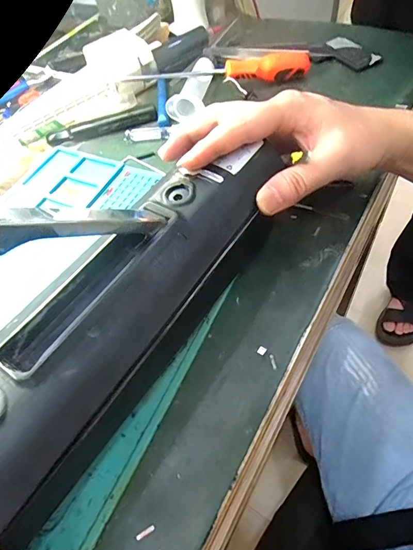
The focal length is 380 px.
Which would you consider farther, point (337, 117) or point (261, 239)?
point (261, 239)

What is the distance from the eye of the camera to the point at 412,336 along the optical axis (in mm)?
1028

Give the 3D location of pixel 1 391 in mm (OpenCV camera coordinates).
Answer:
(-93, 53, 173)

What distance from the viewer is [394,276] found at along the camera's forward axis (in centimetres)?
107.1

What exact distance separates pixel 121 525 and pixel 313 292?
19.0 centimetres

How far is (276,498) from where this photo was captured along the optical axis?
847 mm

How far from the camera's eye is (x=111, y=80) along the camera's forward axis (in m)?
0.440

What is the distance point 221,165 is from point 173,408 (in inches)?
6.32

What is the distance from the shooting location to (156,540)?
201mm

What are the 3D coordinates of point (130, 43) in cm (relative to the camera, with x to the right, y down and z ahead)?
(-9.0, -27.5, 45.1)

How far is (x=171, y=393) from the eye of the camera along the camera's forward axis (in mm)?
245

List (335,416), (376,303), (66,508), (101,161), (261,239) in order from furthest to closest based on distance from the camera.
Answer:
(376,303)
(335,416)
(101,161)
(261,239)
(66,508)

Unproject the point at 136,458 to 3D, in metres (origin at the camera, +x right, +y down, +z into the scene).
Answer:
(-0.042, 0.109, 0.225)

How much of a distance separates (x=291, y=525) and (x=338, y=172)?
526 millimetres

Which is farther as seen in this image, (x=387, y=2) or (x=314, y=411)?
(x=387, y=2)

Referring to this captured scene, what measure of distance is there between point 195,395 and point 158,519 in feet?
0.229

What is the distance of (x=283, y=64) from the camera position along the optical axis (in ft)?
1.406

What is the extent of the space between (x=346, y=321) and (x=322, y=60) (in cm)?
33.8

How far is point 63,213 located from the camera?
352 mm

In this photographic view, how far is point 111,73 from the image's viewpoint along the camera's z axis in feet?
1.455

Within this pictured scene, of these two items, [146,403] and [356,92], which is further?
[356,92]

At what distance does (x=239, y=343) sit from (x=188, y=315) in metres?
0.041

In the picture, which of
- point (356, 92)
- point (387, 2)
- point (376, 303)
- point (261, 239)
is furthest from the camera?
point (376, 303)
